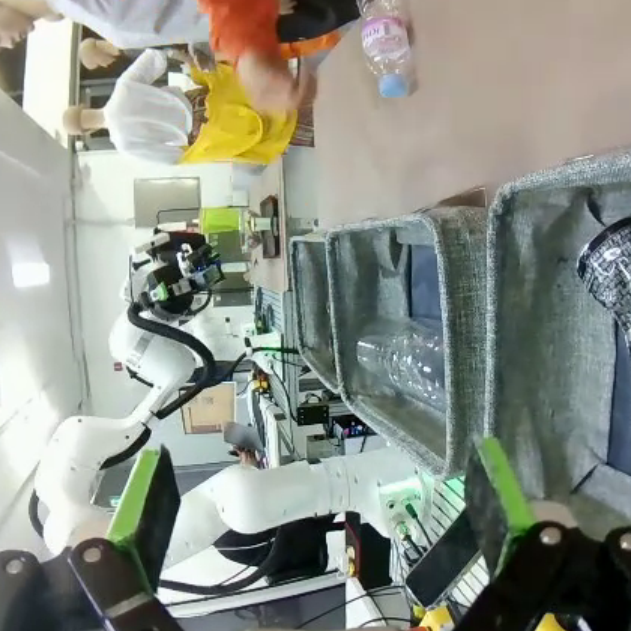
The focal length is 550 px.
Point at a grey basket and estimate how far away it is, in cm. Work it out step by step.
Pixel: (313, 293)
Edges: (305, 235), (318, 378)
Span in the image = sqrt((318 - 305)^2 + (378 - 235)^2) = 144 px
True span ≈ 24.7 cm
Depth = focal length * true span / span in the image = 550 * 24.7 / 144 = 94.3 cm
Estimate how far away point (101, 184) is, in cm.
507.6
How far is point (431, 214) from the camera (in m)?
0.406
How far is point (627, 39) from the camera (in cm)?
27.3
